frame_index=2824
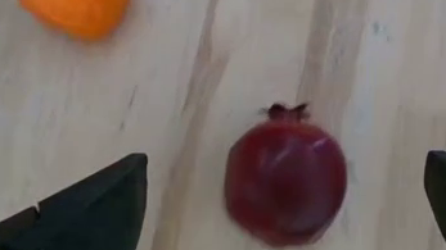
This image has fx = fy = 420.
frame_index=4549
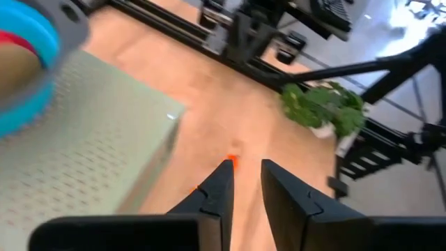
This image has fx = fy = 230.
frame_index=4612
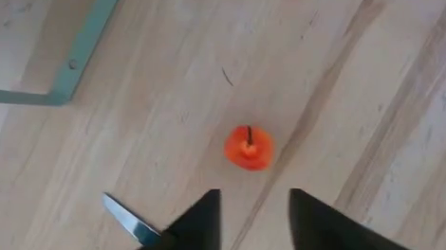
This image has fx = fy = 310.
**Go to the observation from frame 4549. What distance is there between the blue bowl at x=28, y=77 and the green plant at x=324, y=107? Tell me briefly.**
Looks like 0.544 m.

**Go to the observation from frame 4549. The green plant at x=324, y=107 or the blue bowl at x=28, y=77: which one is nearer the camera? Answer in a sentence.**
It's the blue bowl.

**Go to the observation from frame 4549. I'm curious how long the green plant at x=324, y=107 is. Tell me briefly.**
Looks like 0.204 m.

